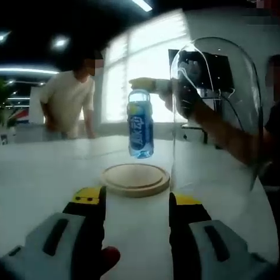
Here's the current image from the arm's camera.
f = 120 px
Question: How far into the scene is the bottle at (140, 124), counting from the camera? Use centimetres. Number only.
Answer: 28.2

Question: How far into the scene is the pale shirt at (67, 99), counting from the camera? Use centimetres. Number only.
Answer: 92.7

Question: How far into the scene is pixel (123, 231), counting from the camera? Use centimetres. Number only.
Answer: 12.8

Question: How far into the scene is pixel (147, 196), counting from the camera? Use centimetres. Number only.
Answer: 22.0

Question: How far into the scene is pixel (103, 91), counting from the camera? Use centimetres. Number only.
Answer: 241.7

